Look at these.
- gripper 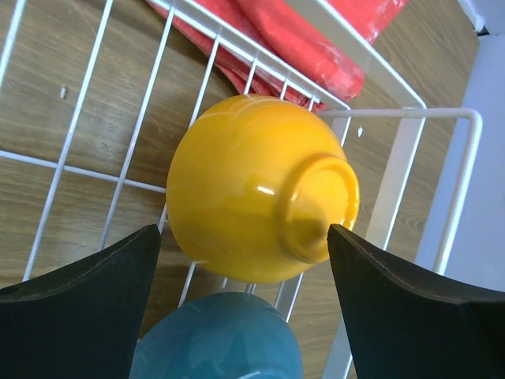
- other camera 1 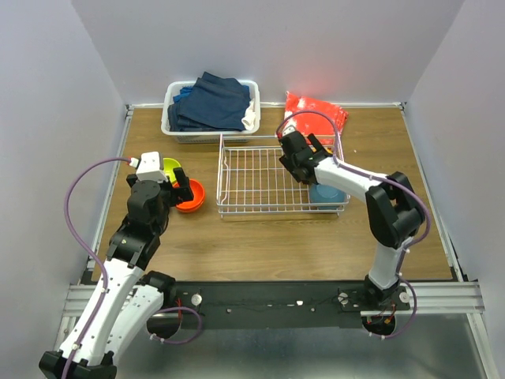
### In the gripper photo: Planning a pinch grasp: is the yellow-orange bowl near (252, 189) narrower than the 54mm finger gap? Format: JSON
{"estimate": false}

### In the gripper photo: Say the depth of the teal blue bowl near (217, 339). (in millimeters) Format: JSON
{"estimate_mm": 158}

